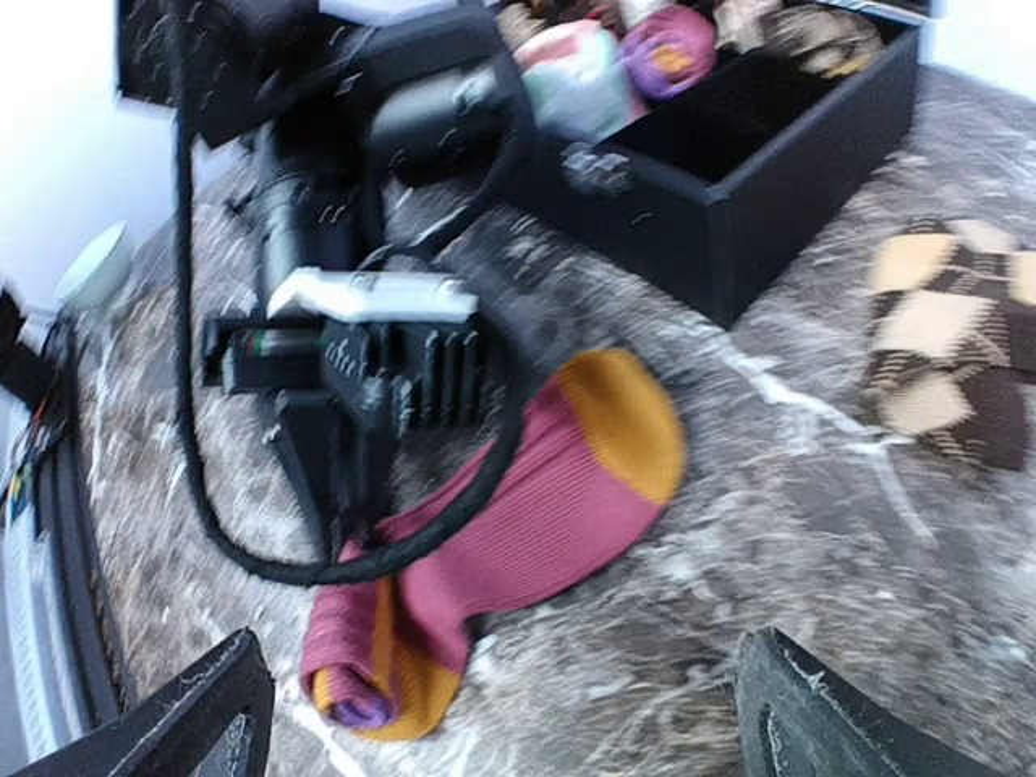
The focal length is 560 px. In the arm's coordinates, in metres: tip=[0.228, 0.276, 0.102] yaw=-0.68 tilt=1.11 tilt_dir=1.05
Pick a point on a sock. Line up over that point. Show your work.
Sock: pixel (594, 473)
Spot straight below the gripper: (591, 702)
Gap right in the picture: about 0.008 m
Gap up in the picture: about 0.084 m
Picture right, in the arm's axes = (cos(yaw), sin(yaw)) = (cos(-0.68), sin(-0.68)) = (0.778, -0.629)
Picture up, in the arm's axes = (-sin(yaw), cos(yaw)) = (0.629, 0.778)
Move = gap right * picture right + gap up * picture up = 0.008 * (0.778, -0.629) + 0.084 * (0.629, 0.778) = (0.059, 0.060) m
Target = tip + move = (0.228, 0.276) + (0.059, 0.060) = (0.287, 0.336) m
Length of the move = sqrt(0.059^2 + 0.060^2) = 0.084 m
Lined up before the move (within 0.02 m)? 0.084 >= 0.02, so no
